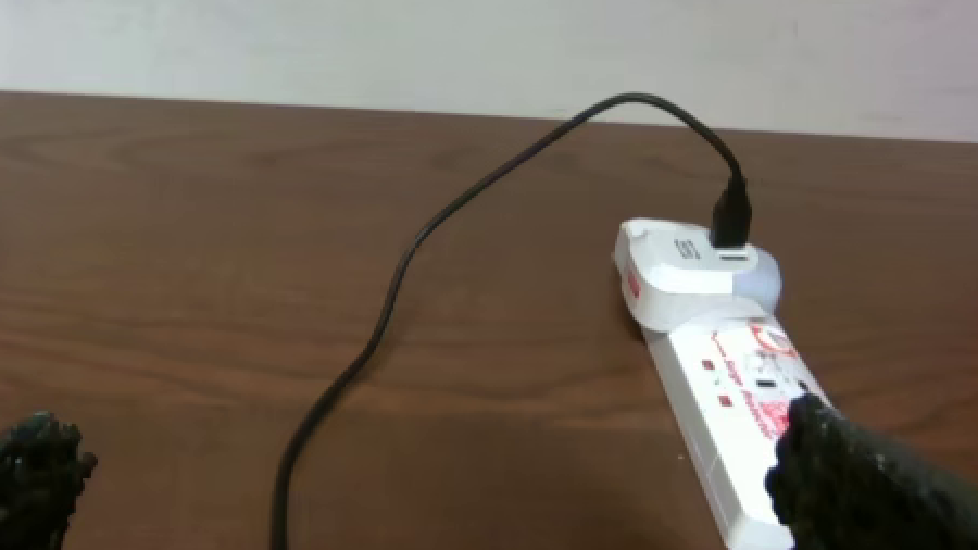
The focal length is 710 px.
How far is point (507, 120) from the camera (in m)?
0.612
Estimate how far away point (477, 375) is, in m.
0.343
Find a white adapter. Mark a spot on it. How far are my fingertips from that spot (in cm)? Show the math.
Where the fingertips would meet: pixel (407, 477), depth ~ 9.5 cm
White adapter: pixel (703, 290), depth ~ 33.1 cm
Ahead = object depth - fingertip depth = 33.1 - 9.5 = 23.6 cm
Right of the fingertips ~ 13.9 cm
Down from the fingertips ~ -0.1 cm
Total distance = sqrt(ahead**2 + right**2 + down**2) = sqrt(23.6**2 + 13.9**2 + (-0.1)**2) = 27.4 cm
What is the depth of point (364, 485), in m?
0.286
